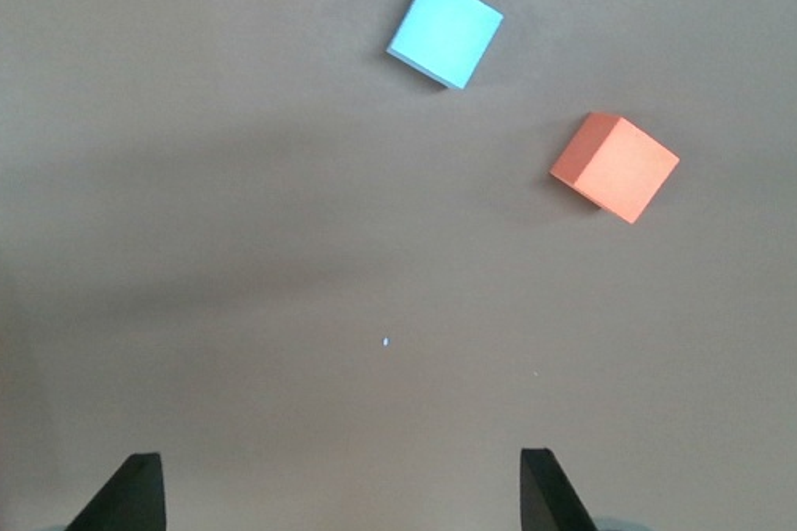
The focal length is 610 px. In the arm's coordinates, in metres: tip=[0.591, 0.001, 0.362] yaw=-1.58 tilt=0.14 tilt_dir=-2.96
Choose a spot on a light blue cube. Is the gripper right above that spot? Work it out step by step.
Light blue cube: pixel (447, 30)
Where the gripper would land: (353, 203)
Error right in the picture ≈ 0.070 m
Error up in the picture ≈ 0.135 m
Picture right, in the arm's axes = (cos(yaw), sin(yaw)) = (cos(-1.58), sin(-1.58)) = (-0.009, -1.000)
Picture up, in the arm's axes = (-sin(yaw), cos(yaw)) = (1.000, -0.009)
Move = error right × picture right + error up × picture up = 0.070 × (-0.009, -1.000) + 0.135 × (1.000, -0.009) = (0.134, -0.071) m
Target = tip + move = (0.591, 0.001) + (0.134, -0.071) = (0.725, -0.070) m
Distance to move = √(0.134² + (-0.071)²) = 0.152 m
Lined up (within 0.02 m)? 0.152 ≥ 0.02, so no
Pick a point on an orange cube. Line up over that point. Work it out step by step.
Orange cube: pixel (609, 163)
Where the gripper would land: (353, 203)
Error right in the picture ≈ 0.197 m
Error up in the picture ≈ 0.038 m
Picture right, in the arm's axes = (cos(yaw), sin(yaw)) = (cos(-1.58), sin(-1.58)) = (-0.009, -1.000)
Picture up, in the arm's axes = (-sin(yaw), cos(yaw)) = (1.000, -0.009)
Move = error right × picture right + error up × picture up = 0.197 × (-0.009, -1.000) + 0.038 × (1.000, -0.009) = (0.036, -0.197) m
Target = tip + move = (0.591, 0.001) + (0.036, -0.197) = (0.627, -0.196) m
Distance to move = √(0.036² + (-0.197)²) = 0.200 m
Lined up before moving (within 0.02 m)? 0.200 ≥ 0.02, so no
